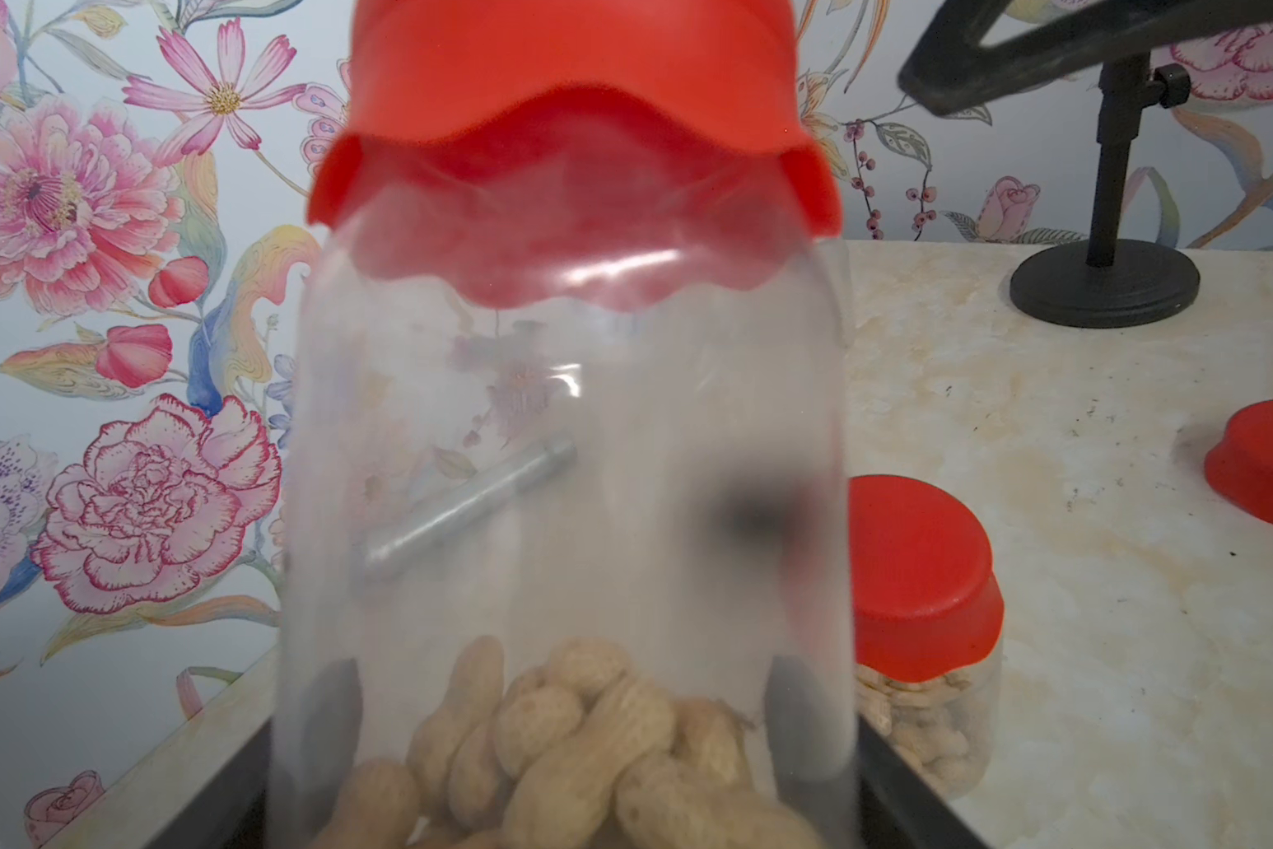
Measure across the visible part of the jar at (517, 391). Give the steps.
True span ≈ 9.1 cm
Edges: (295, 391), (839, 391)
Span in the image = 839 - 295 = 544 px
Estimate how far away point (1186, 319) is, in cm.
40.6
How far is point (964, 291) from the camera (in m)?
0.52
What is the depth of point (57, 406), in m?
0.35
